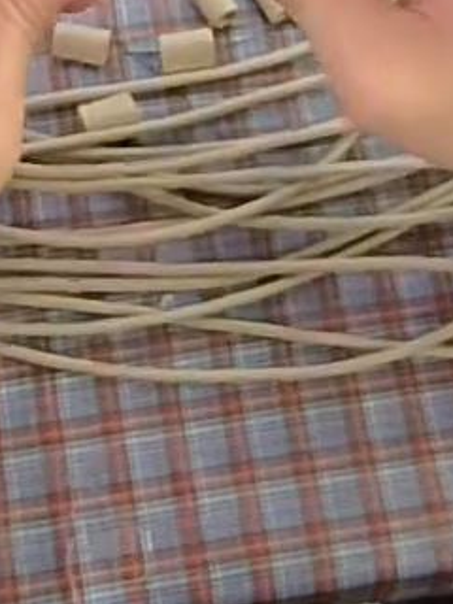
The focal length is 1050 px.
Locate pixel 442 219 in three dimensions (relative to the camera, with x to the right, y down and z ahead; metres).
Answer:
(0.077, -0.029, 0.381)

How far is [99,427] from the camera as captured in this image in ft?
1.148

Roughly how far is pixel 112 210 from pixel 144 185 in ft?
0.049

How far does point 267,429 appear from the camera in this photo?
1.162 ft

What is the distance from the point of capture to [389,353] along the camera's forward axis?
0.364 m

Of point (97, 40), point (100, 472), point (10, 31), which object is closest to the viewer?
point (10, 31)

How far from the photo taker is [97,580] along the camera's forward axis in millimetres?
335

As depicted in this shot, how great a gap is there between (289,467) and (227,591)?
46 mm

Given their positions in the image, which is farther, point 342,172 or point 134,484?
point 342,172

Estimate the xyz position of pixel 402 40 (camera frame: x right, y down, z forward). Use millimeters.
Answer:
(41, -61, 248)

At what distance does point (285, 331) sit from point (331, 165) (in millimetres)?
64

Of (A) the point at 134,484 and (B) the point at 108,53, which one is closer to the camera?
(A) the point at 134,484

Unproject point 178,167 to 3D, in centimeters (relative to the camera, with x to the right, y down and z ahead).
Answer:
(-1.7, -4.8, 37.6)

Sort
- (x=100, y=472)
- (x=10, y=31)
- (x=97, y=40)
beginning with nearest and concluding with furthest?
(x=10, y=31) → (x=100, y=472) → (x=97, y=40)

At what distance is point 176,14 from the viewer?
39.5cm

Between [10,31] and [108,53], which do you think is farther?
[108,53]

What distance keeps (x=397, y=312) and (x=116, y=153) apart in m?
0.114

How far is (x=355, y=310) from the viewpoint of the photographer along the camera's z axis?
1.213 feet

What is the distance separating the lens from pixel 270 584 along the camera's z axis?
340mm

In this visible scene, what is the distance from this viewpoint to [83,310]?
36.0 centimetres

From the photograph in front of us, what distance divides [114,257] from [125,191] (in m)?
0.025

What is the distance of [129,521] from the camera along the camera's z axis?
1.122ft

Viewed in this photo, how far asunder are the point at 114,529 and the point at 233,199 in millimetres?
121
